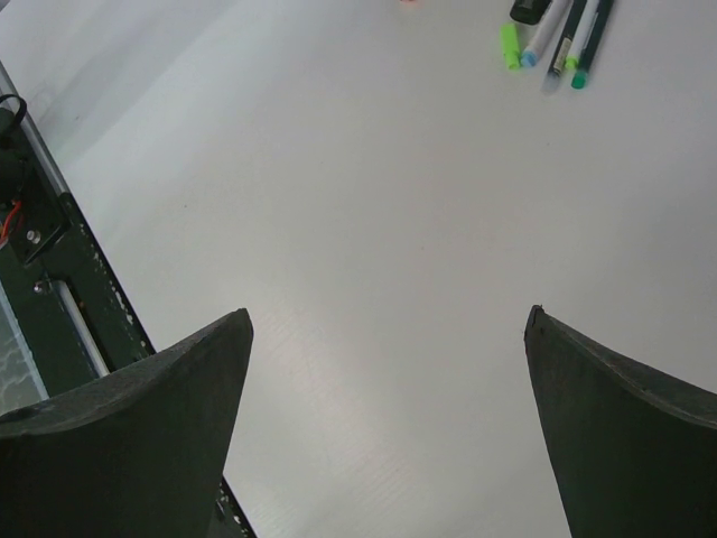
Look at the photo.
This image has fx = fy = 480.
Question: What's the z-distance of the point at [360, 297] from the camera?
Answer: 38.8 cm

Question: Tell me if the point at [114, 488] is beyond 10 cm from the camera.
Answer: no

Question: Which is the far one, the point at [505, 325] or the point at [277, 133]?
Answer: the point at [277, 133]

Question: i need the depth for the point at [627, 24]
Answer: 34.4 cm

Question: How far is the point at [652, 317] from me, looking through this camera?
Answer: 30.6 cm

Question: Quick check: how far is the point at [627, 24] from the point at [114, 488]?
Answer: 41.9 cm

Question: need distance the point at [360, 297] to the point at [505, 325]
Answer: 11.6 cm

